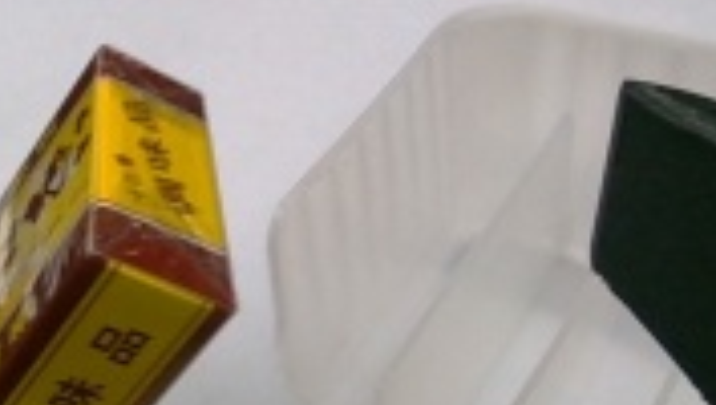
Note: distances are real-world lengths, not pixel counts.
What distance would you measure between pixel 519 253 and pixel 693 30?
0.696 feet

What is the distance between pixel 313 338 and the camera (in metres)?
0.259

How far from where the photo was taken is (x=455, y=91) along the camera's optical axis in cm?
29.6

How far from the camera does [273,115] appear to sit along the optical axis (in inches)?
16.04

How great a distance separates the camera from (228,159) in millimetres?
385

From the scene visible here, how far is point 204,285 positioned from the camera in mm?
118

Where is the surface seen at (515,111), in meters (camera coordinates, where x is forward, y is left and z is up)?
(0.306, -0.051, 0.031)

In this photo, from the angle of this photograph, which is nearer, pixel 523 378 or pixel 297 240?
pixel 297 240

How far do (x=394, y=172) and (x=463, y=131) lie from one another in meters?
0.043

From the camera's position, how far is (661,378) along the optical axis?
0.298 meters

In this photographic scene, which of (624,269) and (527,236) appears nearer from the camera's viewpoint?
(624,269)

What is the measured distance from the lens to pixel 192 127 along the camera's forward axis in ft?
0.493

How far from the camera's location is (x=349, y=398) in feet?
0.939

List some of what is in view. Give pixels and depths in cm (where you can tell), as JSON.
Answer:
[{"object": "clear plastic tray", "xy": [390, 159]}, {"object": "box", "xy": [91, 297], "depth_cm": 11.2}]

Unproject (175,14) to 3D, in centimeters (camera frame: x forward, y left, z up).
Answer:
(48.3, 10.3, 10.6)

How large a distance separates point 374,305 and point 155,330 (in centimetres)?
17.5

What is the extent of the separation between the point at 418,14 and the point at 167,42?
0.134m

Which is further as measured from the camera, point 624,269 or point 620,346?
point 620,346
